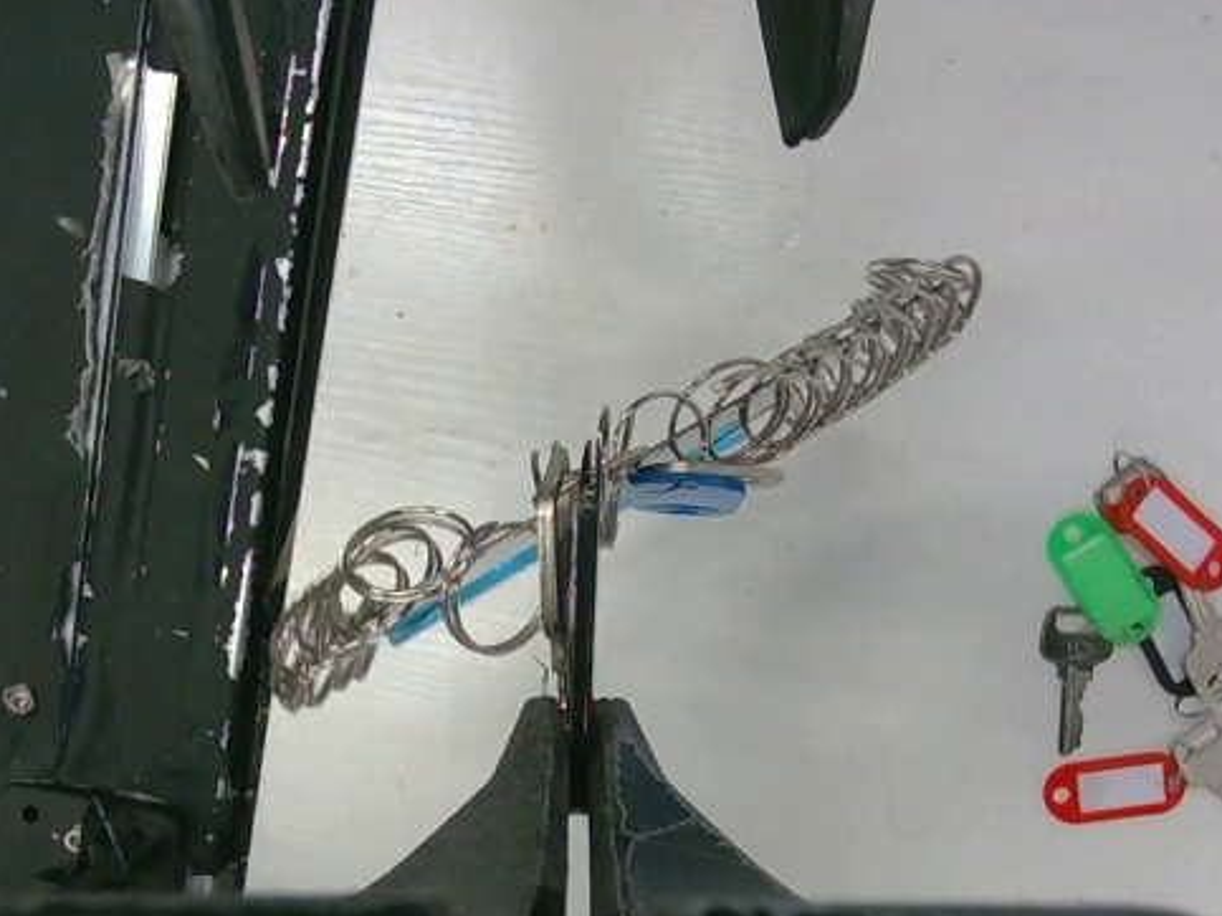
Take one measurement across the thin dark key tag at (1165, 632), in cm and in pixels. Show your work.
Real span ≈ 4.3 cm
Edge pixels: (1163, 567), (1168, 691)
Span in pixels = √((1168 - 1163)² + (691 - 567)²) = 124 px
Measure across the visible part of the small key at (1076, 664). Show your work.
Real span ≈ 4.9 cm
Edge pixels: (1076, 608), (1076, 747)
Span in pixels = 747 - 608 = 139 px
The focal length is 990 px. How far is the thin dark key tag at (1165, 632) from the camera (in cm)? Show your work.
Depth = focal length · real span / span in pixels = 990 · 4.3 / 124 = 34.3 cm
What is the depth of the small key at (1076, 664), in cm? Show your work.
Depth = focal length · real span / span in pixels = 990 · 4.9 / 139 = 34.9 cm
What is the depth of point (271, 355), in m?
0.340
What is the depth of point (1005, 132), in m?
0.322
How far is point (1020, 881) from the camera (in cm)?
35.3
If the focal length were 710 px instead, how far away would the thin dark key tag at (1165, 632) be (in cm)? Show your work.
Depth = focal length · real span / span in pixels = 710 · 4.3 / 124 = 24.6 cm
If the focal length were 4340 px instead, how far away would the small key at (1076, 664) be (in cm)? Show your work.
Depth = focal length · real span / span in pixels = 4340 · 4.9 / 139 = 153.0 cm
